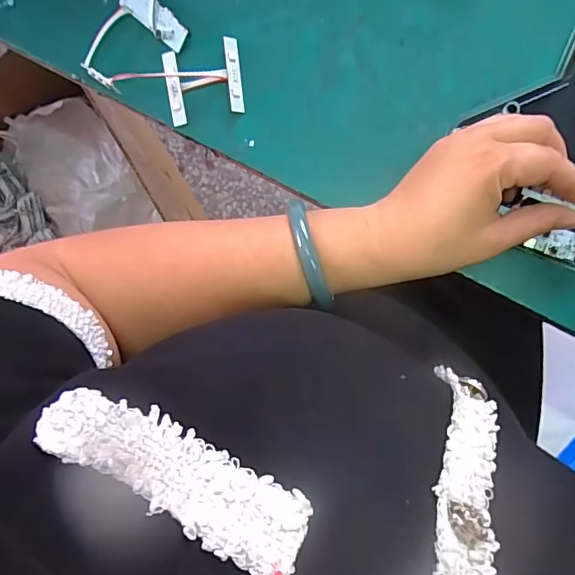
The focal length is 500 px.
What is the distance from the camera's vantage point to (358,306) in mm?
427

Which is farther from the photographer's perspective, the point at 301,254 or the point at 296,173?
the point at 296,173

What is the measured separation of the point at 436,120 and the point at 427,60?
42mm

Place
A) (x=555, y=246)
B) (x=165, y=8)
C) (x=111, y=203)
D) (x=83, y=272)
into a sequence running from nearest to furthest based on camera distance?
(x=83, y=272) → (x=555, y=246) → (x=165, y=8) → (x=111, y=203)

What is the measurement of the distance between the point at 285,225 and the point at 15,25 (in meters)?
0.279

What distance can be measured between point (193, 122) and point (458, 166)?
19.5cm

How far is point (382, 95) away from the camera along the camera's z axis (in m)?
0.359

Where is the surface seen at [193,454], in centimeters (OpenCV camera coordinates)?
(-2.9, 5.1, 15.5)

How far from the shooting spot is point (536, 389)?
0.610 meters

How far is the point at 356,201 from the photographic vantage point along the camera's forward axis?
359 mm

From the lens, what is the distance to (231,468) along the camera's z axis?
155 mm

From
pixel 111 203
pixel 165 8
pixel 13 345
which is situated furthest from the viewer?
pixel 111 203

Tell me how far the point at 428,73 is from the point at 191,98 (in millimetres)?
171

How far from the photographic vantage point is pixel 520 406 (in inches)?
23.76

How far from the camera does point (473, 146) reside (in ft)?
0.905

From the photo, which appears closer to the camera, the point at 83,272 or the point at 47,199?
the point at 83,272

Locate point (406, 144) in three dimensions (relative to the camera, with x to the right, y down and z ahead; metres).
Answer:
(0.085, -0.102, 0.358)

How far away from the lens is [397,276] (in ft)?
0.996

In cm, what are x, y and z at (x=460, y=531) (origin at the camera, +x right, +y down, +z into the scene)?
(6.0, 8.5, 17.5)

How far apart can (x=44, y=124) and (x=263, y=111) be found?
1.982ft

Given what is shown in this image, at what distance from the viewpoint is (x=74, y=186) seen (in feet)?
2.638

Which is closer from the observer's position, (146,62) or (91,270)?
(91,270)

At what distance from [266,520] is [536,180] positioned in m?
0.234
